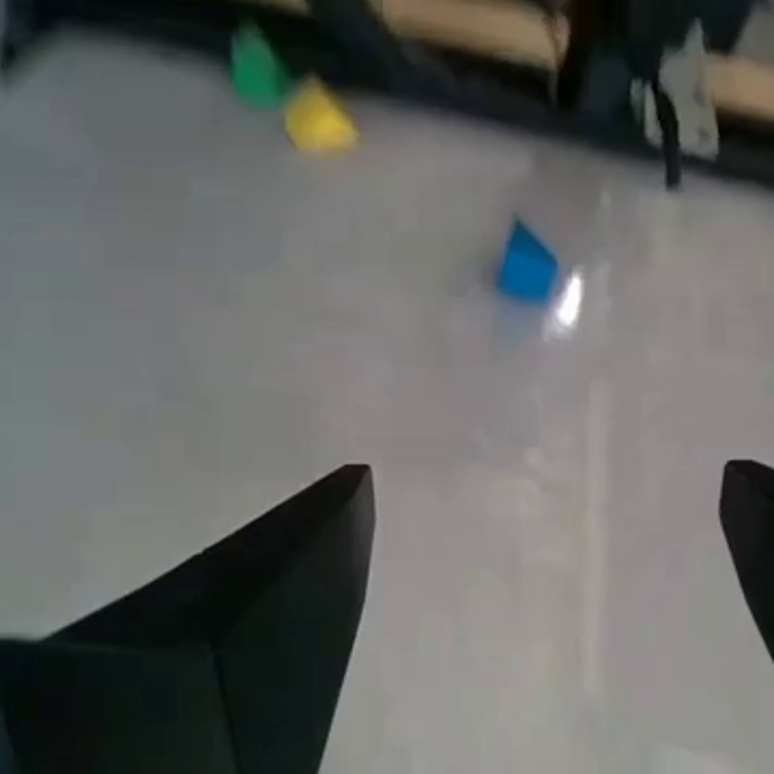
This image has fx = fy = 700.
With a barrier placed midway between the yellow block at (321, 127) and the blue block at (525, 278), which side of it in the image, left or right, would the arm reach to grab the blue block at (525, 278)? Right
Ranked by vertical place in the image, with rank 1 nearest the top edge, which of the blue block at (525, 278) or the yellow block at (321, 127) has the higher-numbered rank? The blue block
